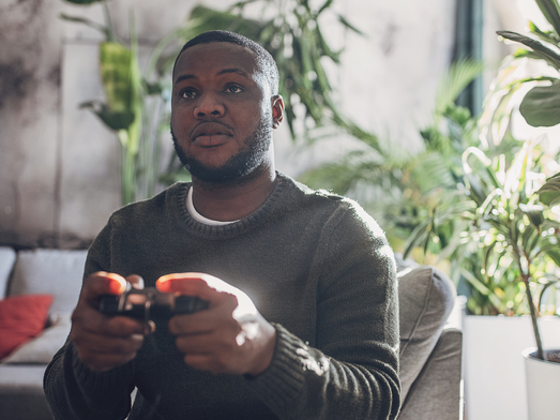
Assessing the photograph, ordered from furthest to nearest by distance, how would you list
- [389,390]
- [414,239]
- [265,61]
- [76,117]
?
[76,117] → [414,239] → [265,61] → [389,390]

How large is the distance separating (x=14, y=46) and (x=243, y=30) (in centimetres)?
161

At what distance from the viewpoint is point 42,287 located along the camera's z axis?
260 cm

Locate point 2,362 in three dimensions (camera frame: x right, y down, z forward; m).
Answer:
(-1.12, 0.62, 2.17)

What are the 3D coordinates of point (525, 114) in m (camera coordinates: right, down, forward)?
(0.49, -0.19, 1.05)

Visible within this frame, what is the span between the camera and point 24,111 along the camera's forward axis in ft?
10.6

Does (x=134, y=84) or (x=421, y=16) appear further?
(x=421, y=16)

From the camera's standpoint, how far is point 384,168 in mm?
2751

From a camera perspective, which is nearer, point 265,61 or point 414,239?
point 265,61

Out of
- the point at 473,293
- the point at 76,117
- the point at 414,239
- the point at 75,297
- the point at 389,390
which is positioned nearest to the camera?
the point at 389,390

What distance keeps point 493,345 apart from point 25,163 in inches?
109

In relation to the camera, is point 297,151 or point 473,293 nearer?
point 473,293

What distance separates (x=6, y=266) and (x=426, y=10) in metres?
2.83

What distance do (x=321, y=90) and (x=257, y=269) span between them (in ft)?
5.85

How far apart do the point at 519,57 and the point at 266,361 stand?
1121mm

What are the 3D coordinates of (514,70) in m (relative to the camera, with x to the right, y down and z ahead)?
(0.70, -0.42, 1.58)

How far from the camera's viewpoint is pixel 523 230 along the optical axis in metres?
1.45

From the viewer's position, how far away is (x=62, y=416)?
87 cm

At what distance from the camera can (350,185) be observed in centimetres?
285

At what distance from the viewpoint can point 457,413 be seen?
3.68 feet

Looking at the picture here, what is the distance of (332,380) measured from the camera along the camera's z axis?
2.40ft

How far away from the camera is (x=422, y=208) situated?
254cm

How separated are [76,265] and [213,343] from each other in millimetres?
2282
